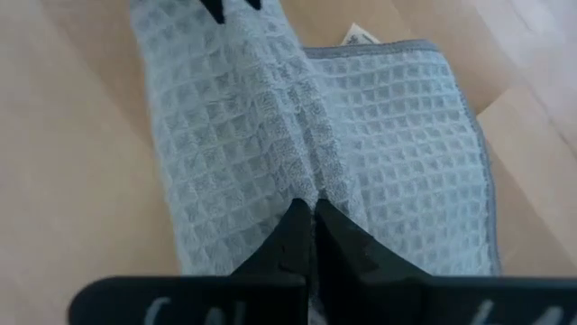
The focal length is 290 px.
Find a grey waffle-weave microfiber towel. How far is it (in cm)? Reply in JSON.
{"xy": [289, 122], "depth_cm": 11.2}
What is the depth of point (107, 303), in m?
0.04
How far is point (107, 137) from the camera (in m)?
0.12
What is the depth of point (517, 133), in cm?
17.0
